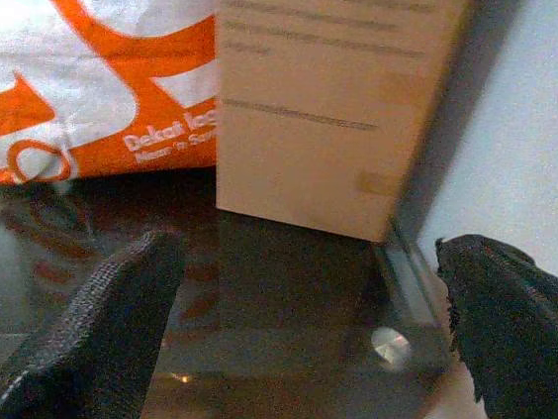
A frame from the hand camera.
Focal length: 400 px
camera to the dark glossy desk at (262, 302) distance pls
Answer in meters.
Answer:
Somewhere near 0.335 m.
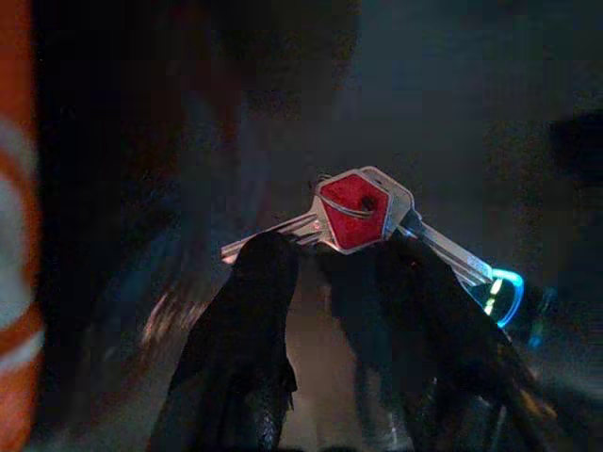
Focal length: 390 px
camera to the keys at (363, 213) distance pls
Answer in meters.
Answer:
Somewhere near 0.106 m.
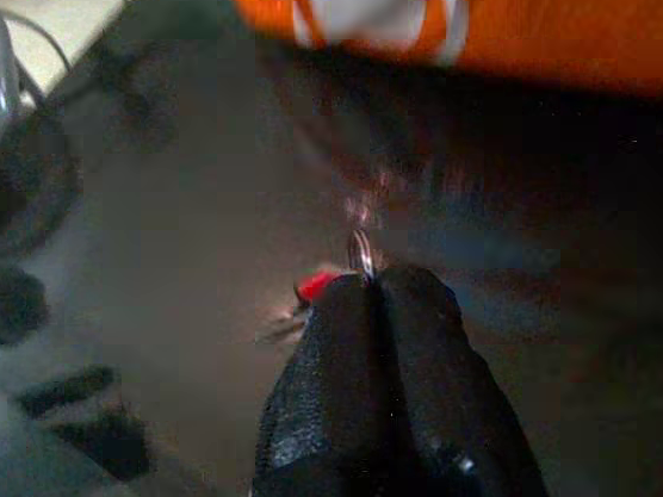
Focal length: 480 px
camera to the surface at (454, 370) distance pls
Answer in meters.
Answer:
Somewhere near 0.064 m.
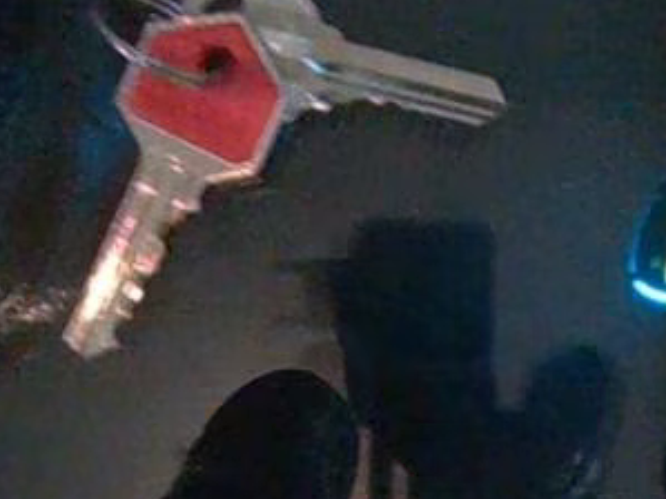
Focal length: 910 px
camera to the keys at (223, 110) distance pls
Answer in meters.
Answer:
Somewhere near 0.128 m.
